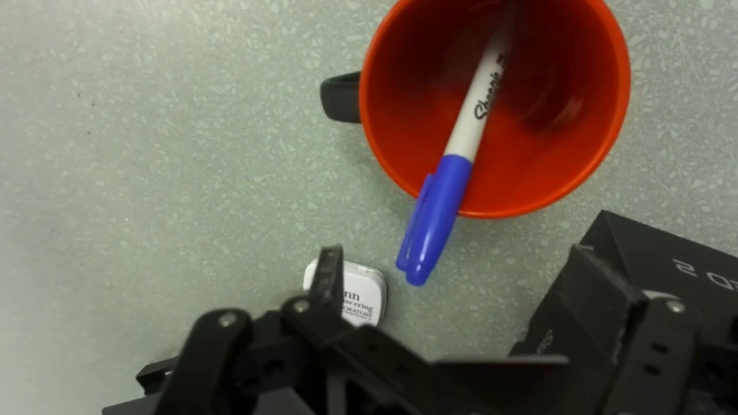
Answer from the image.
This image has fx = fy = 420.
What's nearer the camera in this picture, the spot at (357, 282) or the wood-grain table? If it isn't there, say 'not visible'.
not visible
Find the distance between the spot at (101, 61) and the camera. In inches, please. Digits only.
11.6
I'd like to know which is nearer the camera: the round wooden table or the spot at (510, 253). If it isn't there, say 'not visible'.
not visible
